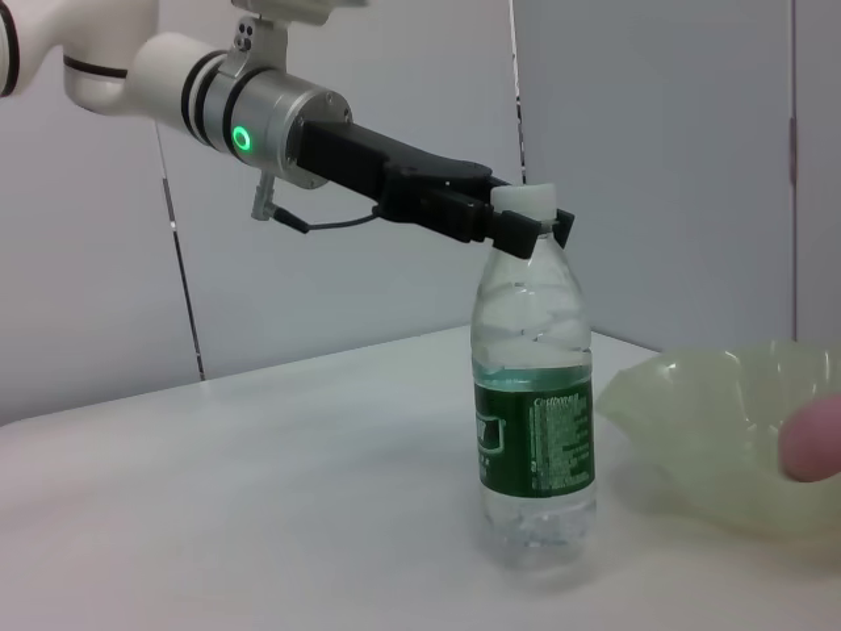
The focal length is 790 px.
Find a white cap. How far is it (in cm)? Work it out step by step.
Location: (523, 200)
Endpoints: (495, 206), (557, 203)
Size in pixels = √((557 - 495)² + (206 - 203)²) = 62 px
True size ≈ 3.1 cm
Depth = focal length · true size / size in pixels = 790 · 3.1 / 62 = 39.5 cm
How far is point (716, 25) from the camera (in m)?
0.620
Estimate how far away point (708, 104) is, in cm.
64.4
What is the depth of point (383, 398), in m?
0.719
